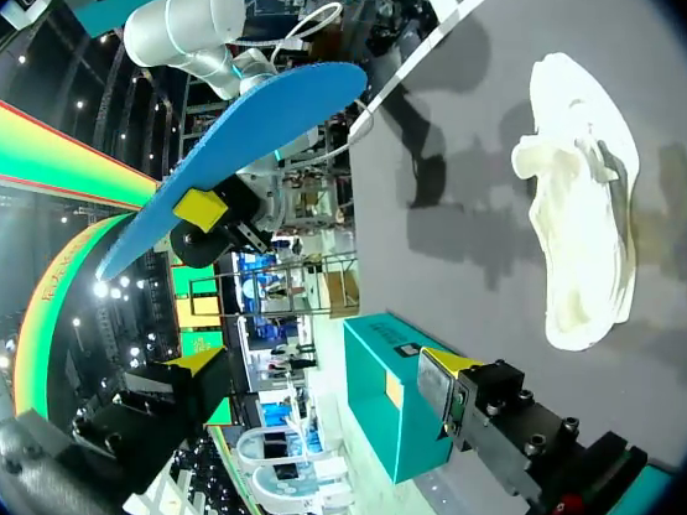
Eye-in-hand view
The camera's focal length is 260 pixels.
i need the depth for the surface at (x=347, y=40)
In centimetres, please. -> 252.1 cm
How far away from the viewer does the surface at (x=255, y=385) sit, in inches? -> 225.0 in
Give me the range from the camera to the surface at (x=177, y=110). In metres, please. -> 4.511 m
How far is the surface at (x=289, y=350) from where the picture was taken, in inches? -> 239.3 in
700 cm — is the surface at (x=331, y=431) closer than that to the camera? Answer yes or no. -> Yes
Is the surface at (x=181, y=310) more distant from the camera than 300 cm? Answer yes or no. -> Yes
